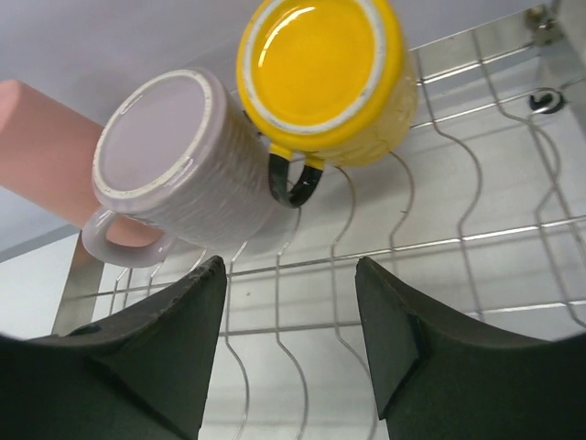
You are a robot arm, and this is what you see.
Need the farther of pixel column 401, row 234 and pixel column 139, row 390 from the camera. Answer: My answer is pixel column 401, row 234.
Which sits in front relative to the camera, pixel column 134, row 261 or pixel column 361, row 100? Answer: Pixel column 361, row 100 is nearer the lens.
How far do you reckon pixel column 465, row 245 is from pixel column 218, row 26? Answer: Best guess: 9.3 inches.
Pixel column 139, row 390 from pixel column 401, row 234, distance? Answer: Just about 8.7 inches.
